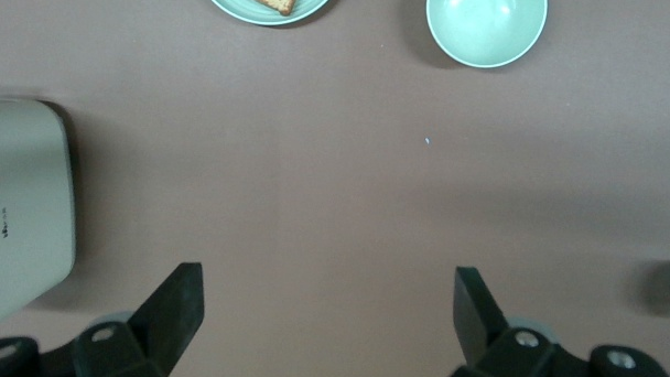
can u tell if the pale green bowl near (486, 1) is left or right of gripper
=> right
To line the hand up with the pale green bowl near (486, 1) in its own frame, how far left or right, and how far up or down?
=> right 16.6 centimetres; up 18.3 centimetres
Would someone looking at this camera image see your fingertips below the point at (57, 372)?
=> no
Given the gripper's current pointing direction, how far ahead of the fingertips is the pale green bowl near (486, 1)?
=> 36.5 centimetres
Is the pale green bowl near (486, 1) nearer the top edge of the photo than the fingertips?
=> yes
